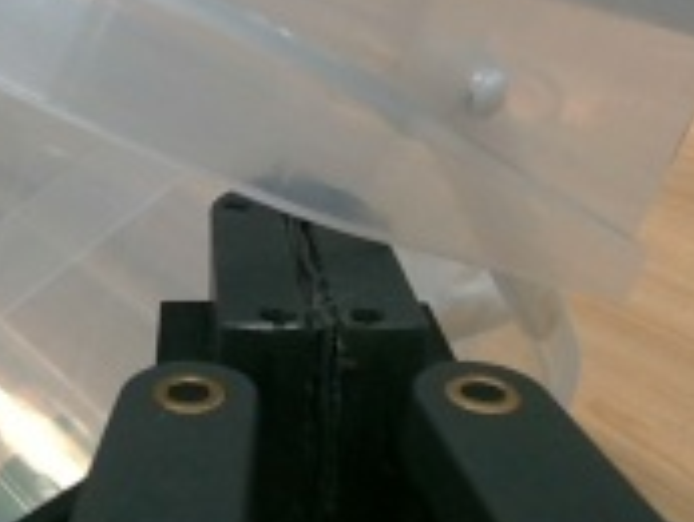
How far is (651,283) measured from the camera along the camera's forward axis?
0.361m

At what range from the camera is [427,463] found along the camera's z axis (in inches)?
2.96

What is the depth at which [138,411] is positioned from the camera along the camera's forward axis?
7.2 centimetres

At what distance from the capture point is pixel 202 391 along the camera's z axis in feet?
0.251

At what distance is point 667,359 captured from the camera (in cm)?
33.6

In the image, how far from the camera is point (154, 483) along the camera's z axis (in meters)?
0.063

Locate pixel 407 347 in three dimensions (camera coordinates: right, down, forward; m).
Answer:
(0.005, 0.008, 0.087)

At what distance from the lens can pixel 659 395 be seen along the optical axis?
1.066 feet

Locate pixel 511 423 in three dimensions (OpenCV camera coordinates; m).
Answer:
(0.013, 0.013, 0.075)

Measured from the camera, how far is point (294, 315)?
3.42 inches

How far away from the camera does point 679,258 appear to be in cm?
36.9

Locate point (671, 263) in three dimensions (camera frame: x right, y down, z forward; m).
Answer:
(0.126, 0.000, 0.367)
